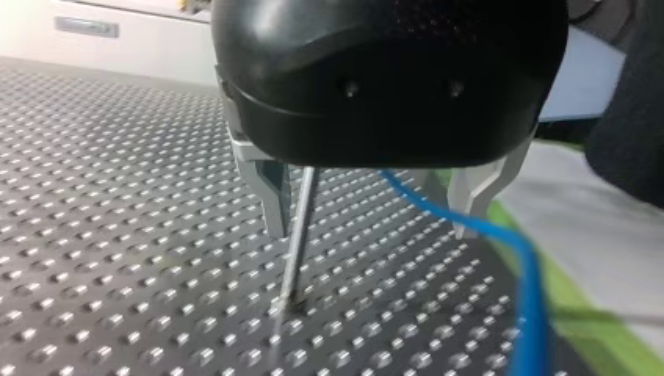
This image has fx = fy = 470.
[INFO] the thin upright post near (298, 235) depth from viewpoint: 8.9 inches
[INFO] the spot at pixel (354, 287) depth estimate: 10.5 inches
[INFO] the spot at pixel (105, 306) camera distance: 8.6 inches
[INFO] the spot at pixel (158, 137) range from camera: 16.7 inches
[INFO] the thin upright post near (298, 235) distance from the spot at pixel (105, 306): 3.6 inches
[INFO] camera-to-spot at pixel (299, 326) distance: 9.1 inches
